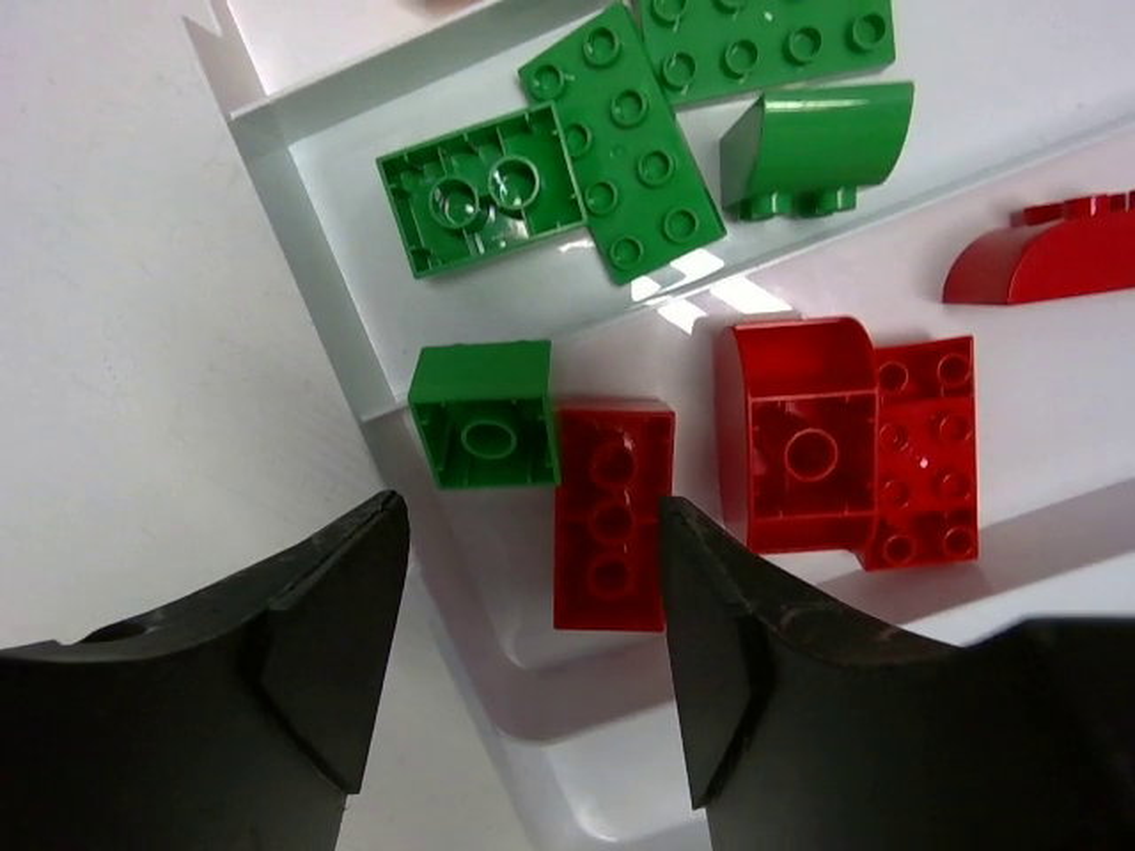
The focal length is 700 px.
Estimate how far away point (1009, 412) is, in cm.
20.5
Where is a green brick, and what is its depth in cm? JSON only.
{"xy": [479, 398], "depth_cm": 15.2}
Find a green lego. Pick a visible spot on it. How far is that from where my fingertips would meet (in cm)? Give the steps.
Where the fingertips would meet: at (529, 510), depth ≈ 14.9 cm
Green lego: at (651, 211), depth ≈ 18.2 cm
Forward = object depth − fingertip depth = 18.2 − 14.9 = 3.3 cm
Right of the fingertips ≈ 3.1 cm
Down from the fingertips ≈ -7.5 cm
Distance = √(forward² + right² + down²) = √(3.3² + 3.1² + (-7.5)²) = 8.8 cm
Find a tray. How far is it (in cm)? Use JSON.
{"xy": [1025, 80], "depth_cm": 18.7}
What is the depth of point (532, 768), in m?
0.239
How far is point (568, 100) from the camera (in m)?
0.178
